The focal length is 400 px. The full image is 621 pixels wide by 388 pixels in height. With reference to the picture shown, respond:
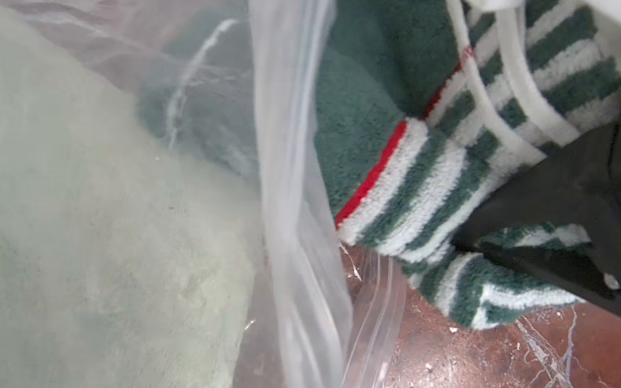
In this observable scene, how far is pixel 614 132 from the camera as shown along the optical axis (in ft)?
0.35

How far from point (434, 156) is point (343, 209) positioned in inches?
1.42

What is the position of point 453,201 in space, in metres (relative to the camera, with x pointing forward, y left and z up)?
(0.140, -0.051, -0.003)

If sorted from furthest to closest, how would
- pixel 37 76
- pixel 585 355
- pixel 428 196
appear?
pixel 585 355 → pixel 37 76 → pixel 428 196

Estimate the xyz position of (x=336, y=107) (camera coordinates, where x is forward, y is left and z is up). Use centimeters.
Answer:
(14.4, -0.9, 2.8)

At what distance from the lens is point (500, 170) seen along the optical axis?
0.460 ft

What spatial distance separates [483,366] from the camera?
0.23 meters

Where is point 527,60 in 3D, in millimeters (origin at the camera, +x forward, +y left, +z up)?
(125, -66, 38)

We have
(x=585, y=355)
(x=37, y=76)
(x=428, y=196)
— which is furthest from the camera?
(x=585, y=355)

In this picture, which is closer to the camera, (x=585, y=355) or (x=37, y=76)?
(x=37, y=76)

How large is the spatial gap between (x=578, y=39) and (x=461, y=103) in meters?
0.04

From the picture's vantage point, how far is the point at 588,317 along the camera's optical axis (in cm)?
25.5

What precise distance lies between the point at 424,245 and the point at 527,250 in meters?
0.04

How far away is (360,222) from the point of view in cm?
14.1

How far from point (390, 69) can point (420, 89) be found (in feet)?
0.05

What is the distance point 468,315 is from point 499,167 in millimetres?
55

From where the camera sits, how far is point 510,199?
131 mm

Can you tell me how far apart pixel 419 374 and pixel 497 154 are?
0.14 meters

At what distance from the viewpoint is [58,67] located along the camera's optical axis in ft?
0.56

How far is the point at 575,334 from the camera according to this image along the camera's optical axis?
0.25m

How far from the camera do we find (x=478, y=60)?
0.14m

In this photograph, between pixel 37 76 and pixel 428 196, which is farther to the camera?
pixel 37 76

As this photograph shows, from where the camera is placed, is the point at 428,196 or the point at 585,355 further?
the point at 585,355
